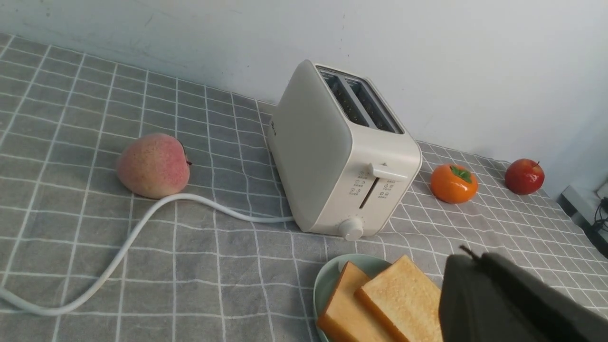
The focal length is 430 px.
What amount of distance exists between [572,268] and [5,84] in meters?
1.000

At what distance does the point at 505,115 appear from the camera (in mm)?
1024

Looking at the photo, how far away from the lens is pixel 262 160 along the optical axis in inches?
26.54

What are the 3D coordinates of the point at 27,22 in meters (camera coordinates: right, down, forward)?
(-0.423, -0.233, 0.649)

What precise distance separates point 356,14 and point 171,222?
0.500m

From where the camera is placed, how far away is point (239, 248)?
1.667 ft

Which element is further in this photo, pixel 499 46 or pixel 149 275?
pixel 499 46

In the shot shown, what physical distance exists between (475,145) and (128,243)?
34.67 inches

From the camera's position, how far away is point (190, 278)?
44.5cm

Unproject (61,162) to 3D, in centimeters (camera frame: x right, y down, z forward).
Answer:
(-27.5, -1.5, 48.2)

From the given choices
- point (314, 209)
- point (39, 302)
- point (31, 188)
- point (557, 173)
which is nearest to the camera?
point (39, 302)

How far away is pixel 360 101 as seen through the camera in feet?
2.026

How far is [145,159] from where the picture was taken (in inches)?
18.52

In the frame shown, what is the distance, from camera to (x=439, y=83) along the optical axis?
916 mm

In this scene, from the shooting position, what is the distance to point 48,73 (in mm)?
593

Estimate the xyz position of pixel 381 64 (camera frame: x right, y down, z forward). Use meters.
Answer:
(0.146, -0.222, 0.850)

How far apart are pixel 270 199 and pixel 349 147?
0.579 ft

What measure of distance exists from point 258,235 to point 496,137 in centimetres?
76.8

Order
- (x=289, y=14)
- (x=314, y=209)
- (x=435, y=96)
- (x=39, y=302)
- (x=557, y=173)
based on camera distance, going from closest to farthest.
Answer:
(x=39, y=302), (x=314, y=209), (x=289, y=14), (x=435, y=96), (x=557, y=173)

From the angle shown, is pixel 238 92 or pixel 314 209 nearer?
pixel 314 209

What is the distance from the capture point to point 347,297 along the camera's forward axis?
46.6 cm

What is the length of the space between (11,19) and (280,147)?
0.447 meters
